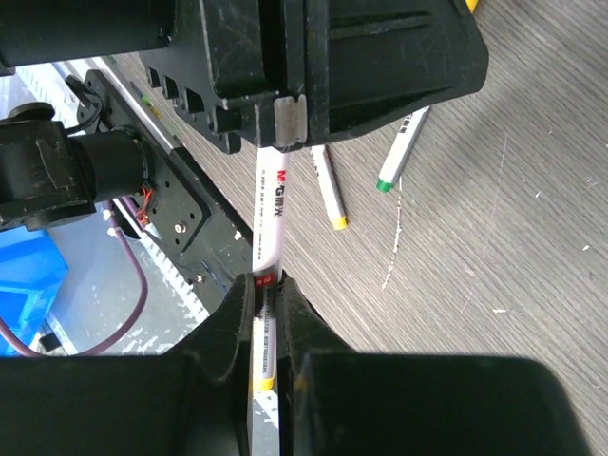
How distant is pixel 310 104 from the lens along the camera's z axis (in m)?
0.09

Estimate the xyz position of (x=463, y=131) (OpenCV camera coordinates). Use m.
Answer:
(0.087, -0.053, 0.233)

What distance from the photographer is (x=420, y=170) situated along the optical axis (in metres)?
0.25

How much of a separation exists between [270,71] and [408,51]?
4.9cm

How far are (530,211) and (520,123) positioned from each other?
0.153 feet

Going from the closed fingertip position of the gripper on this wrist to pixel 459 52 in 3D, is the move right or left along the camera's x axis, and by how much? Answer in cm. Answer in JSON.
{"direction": "right", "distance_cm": 6.1}

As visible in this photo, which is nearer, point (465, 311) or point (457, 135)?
point (457, 135)

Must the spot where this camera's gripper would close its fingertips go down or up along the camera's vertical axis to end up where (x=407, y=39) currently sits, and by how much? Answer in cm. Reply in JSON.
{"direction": "up", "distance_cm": 7.1}

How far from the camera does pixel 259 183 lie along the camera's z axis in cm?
12.0

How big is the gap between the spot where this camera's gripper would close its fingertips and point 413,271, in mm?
152

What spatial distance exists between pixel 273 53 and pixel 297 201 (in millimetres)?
226

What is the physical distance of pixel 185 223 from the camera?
0.38 meters

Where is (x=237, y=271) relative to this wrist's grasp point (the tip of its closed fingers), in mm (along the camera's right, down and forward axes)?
(-47, 19, 222)

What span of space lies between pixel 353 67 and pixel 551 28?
146 mm

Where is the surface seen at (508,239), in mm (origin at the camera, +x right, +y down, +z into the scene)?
(113, 7, 236)

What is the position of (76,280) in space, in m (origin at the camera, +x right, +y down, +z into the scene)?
(-0.327, 0.076, 0.564)

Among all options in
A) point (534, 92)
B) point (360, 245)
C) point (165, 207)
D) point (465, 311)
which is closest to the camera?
point (534, 92)

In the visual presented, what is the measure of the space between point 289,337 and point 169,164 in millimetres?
319

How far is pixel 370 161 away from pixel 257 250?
157 mm

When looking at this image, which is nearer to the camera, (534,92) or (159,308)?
(534,92)

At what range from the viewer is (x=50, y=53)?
75 millimetres

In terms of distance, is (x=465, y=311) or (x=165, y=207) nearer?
(x=465, y=311)

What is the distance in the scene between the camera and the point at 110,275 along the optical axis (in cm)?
50.3

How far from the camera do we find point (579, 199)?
0.21 m

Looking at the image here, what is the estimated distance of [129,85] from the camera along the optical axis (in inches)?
15.27

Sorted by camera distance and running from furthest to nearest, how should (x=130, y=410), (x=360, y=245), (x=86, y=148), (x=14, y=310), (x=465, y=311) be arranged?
(x=14, y=310) → (x=86, y=148) → (x=360, y=245) → (x=465, y=311) → (x=130, y=410)

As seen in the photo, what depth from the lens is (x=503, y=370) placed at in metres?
0.03
